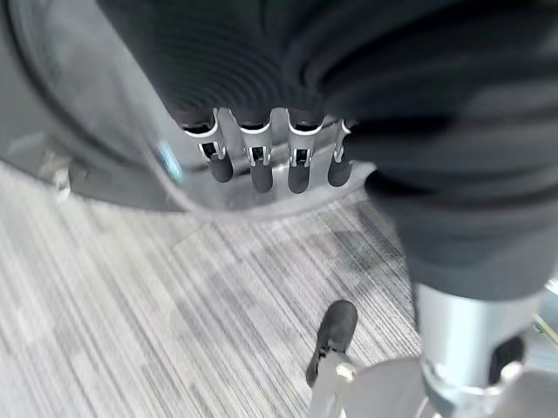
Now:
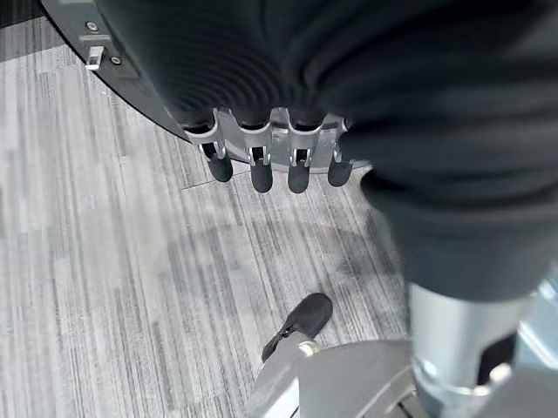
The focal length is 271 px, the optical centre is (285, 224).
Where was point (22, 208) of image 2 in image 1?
[20, 319]
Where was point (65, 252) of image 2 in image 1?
[79, 348]
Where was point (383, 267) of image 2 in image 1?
[389, 255]
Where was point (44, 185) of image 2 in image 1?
[33, 289]
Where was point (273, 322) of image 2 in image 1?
[305, 344]
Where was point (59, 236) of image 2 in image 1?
[67, 334]
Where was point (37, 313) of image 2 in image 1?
[73, 417]
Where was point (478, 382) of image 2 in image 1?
on the gripper
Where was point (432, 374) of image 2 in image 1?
on the gripper
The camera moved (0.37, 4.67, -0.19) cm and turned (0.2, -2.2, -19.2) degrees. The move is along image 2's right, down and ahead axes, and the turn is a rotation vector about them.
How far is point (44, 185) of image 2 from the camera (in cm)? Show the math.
Same point in image 1: (33, 289)
Lens distortion: small
Without the rotation = (33, 289) rotated by (-0.2, 2.2, 19.2) degrees = (44, 206)
Disparity in y = 206 - 185 = 21 px
Pixels from centre = 206 - 224 = -18 px
Depth = (focal length * move down - pixels from centre * move ahead) / disparity = (271 * 4.67 - (-18) * (-0.19)) / 21 = (1265.57 - 3.42) / 21 = 1262.15 / 21 = 60.1 cm
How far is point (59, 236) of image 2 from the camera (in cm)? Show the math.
Same point in image 1: (67, 334)
Lens distortion: small
Without the rotation = (67, 334) rotated by (-0.2, 2.2, 19.2) degrees = (60, 258)
Disparity in y = 258 - 236 = 22 px
Pixels from centre = 258 - 224 = 34 px
Depth = (focal length * move down - pixels from centre * move ahead) / disparity = (271 * 4.67 - 34 * (-0.19)) / 22 = (1265.57 - (-6.46)) / 22 = 1272.03 / 22 = 57.8 cm
